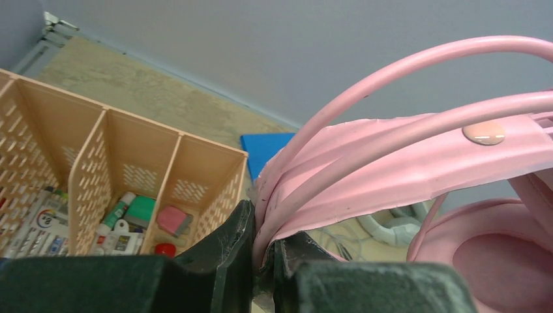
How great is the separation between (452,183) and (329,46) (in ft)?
1.796

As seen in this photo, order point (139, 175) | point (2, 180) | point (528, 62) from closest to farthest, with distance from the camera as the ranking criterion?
point (2, 180)
point (139, 175)
point (528, 62)

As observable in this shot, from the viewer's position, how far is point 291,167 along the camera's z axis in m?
0.102

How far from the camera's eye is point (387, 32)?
0.531m

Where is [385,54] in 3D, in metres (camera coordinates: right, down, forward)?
(0.214, -0.213, 0.568)

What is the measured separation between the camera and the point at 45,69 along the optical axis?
1.810 feet

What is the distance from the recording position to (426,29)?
51.4cm

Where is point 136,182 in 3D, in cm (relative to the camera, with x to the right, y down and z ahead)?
(-23.8, 3.8, 45.9)

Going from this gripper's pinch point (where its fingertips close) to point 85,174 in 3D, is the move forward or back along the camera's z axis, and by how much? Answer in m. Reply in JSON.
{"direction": "forward", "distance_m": 0.151}

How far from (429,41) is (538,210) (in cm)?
50.3

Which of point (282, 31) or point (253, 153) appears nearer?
point (282, 31)

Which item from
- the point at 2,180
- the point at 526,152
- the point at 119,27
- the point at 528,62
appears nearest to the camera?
the point at 526,152

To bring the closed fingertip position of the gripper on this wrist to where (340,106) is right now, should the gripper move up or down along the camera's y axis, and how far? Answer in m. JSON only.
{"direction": "up", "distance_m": 0.042}

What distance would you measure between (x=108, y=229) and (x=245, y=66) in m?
0.429

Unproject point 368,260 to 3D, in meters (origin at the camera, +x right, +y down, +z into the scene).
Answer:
(0.220, 0.253, 0.697)

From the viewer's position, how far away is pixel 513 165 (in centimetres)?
8.0

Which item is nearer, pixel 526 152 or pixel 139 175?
pixel 526 152

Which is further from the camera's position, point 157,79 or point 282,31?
point 157,79

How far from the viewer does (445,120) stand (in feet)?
0.250

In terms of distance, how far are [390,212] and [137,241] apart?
25.50 inches

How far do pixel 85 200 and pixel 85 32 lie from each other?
0.493 m

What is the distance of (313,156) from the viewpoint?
0.331ft

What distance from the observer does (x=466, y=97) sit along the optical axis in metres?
0.629

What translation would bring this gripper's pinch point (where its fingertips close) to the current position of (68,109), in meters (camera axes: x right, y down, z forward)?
(-0.223, -0.079, 0.153)

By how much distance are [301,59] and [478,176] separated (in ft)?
1.869

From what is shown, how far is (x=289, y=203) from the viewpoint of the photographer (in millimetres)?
88

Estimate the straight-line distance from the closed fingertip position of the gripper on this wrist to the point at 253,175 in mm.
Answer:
497
